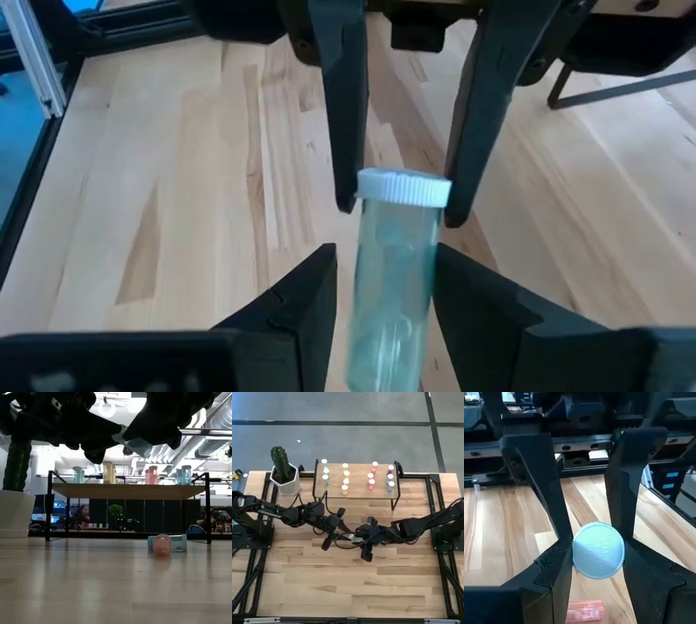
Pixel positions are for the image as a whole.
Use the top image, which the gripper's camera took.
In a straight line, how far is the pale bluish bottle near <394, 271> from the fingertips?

15 millimetres.

